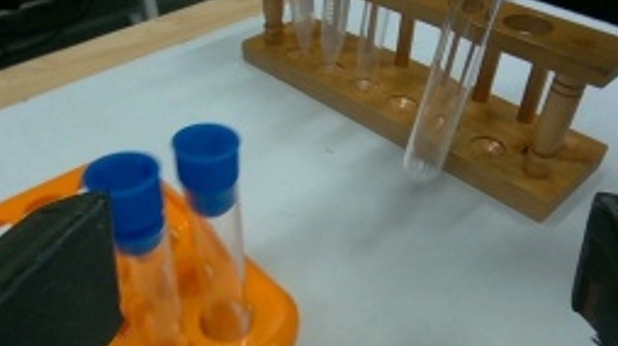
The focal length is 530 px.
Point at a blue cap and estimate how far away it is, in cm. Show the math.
Location: (205, 142)
Endpoints: (206, 125), (206, 215)
Apparent span = 215 − 125 = 90 px
Real span ≈ 2.2 cm
Distance = focal length × real span ÷ apparent span = 530 × 2.2 ÷ 90 = 13.0 cm
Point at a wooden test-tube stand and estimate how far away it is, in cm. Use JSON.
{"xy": [521, 154], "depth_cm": 28.4}
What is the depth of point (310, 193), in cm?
28.5
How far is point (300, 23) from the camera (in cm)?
35.4
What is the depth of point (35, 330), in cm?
6.7
